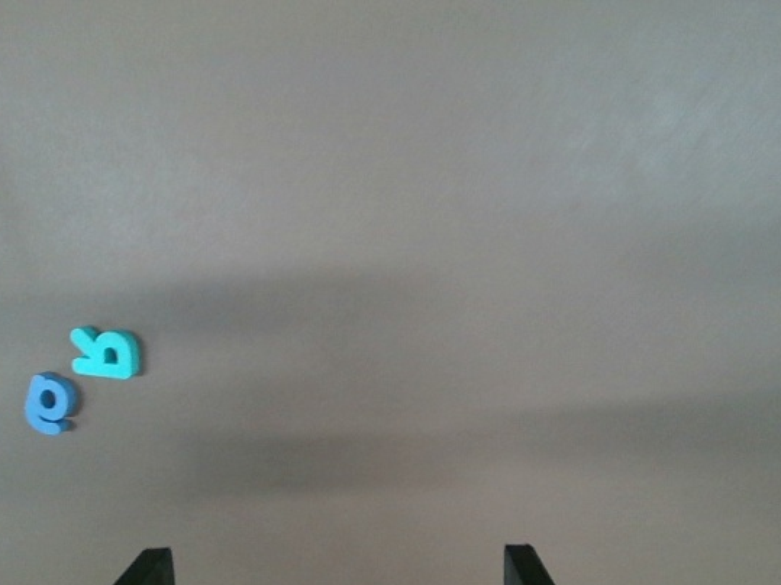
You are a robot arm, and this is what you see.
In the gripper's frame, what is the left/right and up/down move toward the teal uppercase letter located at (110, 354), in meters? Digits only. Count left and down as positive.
[+0.131, -0.041]

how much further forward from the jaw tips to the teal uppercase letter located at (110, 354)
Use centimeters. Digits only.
14.4

